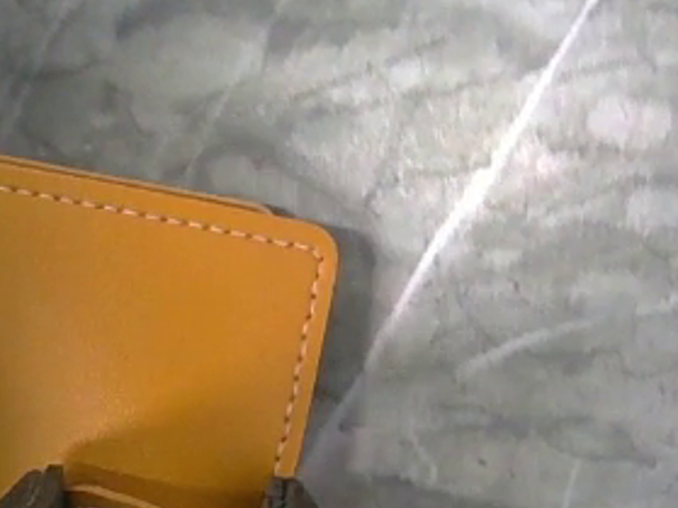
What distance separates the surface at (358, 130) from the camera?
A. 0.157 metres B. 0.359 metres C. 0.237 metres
A.
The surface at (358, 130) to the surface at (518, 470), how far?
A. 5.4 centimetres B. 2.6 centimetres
A.
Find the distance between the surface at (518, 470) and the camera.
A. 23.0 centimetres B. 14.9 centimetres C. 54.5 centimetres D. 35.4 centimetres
B.
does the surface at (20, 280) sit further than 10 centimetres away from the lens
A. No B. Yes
B.
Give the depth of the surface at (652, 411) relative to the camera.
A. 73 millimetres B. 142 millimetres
B.
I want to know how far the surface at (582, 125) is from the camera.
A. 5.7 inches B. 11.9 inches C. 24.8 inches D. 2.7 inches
A.
